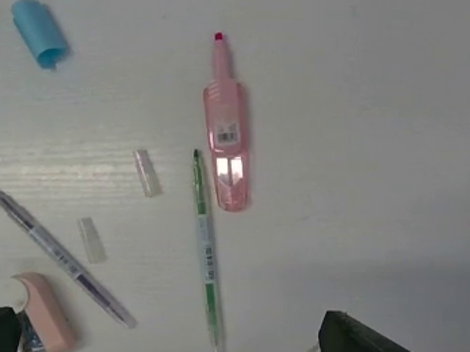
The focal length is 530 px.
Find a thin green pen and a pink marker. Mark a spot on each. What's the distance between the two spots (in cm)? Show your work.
Thin green pen: pixel (206, 237), depth ≈ 37.2 cm
Pink marker: pixel (224, 95), depth ≈ 35.2 cm
Difference in the image plane ≈ 9.4 cm
Depth difference = 37.2 - 35.2 = 2.0 cm
Straight-line distance = √(difference in the image plane² + depth difference²) = √(9.4² + 2.0²) = 9.6 cm
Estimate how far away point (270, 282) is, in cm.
37.3
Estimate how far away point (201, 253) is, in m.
0.377
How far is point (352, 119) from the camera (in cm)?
35.3
